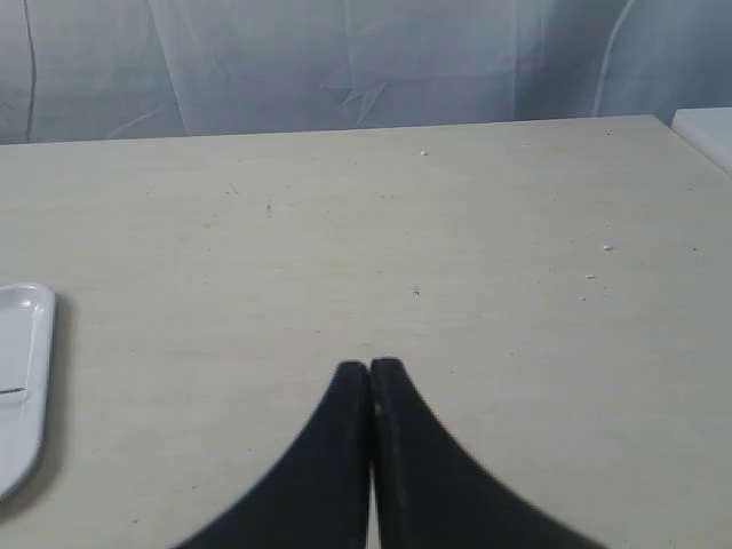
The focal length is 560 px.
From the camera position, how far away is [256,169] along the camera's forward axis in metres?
0.58

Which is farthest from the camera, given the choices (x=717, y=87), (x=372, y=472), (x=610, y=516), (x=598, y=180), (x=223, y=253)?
(x=717, y=87)

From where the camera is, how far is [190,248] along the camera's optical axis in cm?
46.3

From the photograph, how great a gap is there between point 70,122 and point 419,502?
2.911ft

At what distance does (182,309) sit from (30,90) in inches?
22.90

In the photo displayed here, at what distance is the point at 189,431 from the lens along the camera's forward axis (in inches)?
12.37

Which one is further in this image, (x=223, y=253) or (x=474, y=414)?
(x=223, y=253)

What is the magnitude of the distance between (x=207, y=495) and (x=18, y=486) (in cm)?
9.8

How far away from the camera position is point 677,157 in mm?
567

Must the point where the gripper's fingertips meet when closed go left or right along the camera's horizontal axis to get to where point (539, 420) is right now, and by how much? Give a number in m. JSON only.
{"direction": "right", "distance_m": 0.095}

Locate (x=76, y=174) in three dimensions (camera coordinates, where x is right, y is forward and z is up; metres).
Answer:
(-0.295, 0.583, 0.078)

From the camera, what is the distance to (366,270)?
0.43m

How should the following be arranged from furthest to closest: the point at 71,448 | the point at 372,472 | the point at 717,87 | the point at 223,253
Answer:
the point at 717,87, the point at 223,253, the point at 71,448, the point at 372,472

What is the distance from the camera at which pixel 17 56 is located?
76.7cm

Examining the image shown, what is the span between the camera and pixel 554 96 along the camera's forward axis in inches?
29.52

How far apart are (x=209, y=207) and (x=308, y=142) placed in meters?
0.16

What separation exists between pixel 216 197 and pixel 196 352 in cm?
20.8

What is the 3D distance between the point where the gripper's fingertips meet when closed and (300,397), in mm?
221

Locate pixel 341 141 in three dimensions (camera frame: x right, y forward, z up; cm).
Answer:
(-2.6, 63.0, 12.2)

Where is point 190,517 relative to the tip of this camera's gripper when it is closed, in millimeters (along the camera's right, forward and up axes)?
(-85, 153, -95)

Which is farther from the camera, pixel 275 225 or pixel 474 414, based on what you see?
pixel 275 225

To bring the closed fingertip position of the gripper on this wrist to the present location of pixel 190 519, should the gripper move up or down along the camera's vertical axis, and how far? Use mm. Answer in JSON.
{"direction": "down", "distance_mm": 95}

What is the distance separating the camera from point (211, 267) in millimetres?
441

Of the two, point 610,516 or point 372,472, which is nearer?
point 372,472

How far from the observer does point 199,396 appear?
1.098 feet

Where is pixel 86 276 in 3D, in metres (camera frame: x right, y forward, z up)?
(-0.213, 0.436, -0.020)

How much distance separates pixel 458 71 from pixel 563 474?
569mm
